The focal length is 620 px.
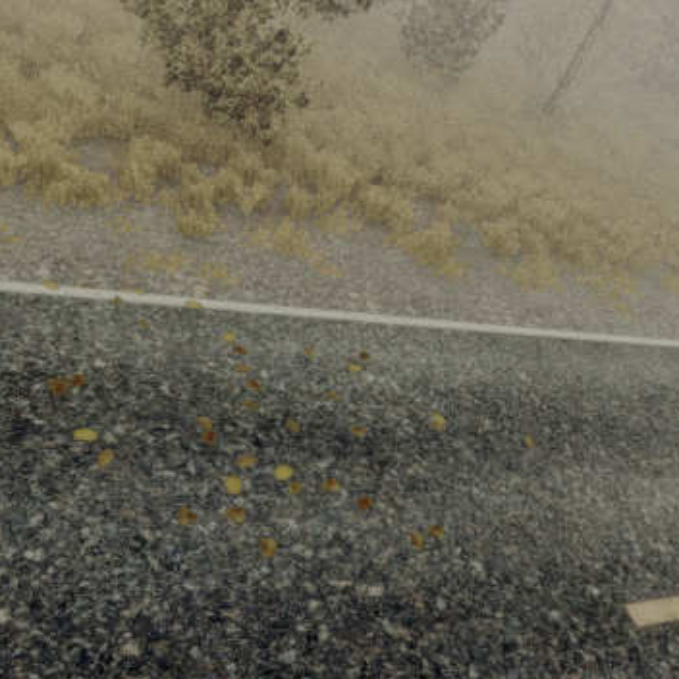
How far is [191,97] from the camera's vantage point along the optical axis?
9.97 m

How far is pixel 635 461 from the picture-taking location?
19.9 ft

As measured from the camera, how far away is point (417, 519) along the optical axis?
15.0 feet

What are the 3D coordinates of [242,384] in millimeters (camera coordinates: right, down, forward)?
(-826, 398, 5202)

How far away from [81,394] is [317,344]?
2.28 metres

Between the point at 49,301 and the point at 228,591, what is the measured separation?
3.10 m

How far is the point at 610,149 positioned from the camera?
17.6 meters

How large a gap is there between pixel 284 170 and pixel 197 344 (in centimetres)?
447

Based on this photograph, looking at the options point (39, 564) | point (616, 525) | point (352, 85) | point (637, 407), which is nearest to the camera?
point (39, 564)

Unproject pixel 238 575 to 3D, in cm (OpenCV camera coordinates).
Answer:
(-63, 148, 375)

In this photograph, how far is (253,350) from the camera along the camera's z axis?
5.64 metres

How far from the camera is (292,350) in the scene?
583 cm

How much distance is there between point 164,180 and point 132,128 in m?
1.62

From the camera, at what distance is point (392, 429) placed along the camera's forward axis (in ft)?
17.5

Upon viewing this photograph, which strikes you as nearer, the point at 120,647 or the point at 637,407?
the point at 120,647

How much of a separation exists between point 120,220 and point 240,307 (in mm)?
1842

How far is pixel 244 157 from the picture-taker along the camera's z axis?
867 centimetres

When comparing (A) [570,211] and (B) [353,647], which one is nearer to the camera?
(B) [353,647]

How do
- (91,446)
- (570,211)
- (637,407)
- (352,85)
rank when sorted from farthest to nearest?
(352,85) > (570,211) > (637,407) > (91,446)

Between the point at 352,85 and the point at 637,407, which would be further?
the point at 352,85

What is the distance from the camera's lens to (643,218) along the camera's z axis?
12.9 metres

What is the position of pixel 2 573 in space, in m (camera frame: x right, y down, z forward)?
(-1.87, 1.31, 3.32)

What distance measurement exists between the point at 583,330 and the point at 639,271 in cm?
343
